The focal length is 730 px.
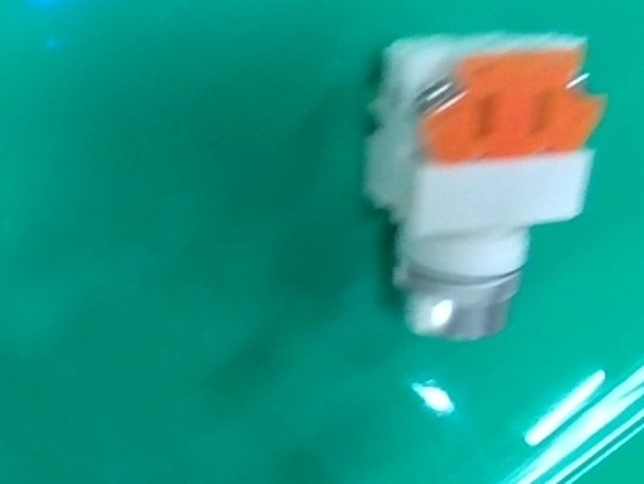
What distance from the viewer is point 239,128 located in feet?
0.528

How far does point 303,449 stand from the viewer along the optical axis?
197 mm

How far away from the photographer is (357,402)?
0.197 m

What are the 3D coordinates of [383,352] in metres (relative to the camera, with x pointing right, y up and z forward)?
(0.016, -0.029, 0.194)

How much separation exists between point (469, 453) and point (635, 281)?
0.217 feet

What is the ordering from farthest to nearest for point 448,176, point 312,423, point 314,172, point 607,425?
point 607,425, point 312,423, point 314,172, point 448,176

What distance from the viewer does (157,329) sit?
0.562 feet

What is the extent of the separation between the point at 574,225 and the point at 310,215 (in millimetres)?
71

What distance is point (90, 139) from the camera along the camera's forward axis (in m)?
0.151

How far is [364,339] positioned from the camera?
19.0cm

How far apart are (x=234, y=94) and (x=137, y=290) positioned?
50 millimetres

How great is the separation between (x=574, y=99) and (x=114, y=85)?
90mm

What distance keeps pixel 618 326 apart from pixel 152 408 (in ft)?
0.436

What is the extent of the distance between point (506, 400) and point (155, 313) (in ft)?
0.350

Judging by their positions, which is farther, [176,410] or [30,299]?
[176,410]

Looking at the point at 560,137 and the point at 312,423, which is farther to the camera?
the point at 312,423

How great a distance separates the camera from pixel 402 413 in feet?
0.666

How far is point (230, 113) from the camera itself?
159 millimetres

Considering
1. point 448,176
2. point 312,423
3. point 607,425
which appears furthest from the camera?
point 607,425

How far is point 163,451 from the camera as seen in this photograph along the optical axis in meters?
0.184

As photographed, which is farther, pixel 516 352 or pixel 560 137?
pixel 516 352

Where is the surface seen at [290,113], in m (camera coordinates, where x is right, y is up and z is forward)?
(-0.007, 0.028, 0.164)

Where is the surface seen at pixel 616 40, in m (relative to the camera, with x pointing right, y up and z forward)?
(0.066, 0.045, 0.183)
